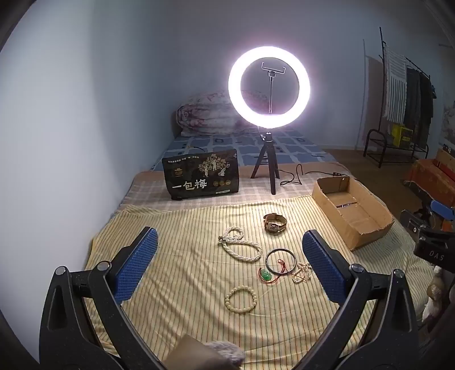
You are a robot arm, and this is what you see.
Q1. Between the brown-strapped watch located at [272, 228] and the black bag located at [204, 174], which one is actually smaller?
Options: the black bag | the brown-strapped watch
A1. the brown-strapped watch

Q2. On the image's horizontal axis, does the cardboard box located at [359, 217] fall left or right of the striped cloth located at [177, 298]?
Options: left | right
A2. right

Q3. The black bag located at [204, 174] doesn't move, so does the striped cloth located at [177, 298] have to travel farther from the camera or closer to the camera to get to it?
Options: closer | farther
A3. farther

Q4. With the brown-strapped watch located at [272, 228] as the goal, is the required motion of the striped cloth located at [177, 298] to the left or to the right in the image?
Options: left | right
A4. right

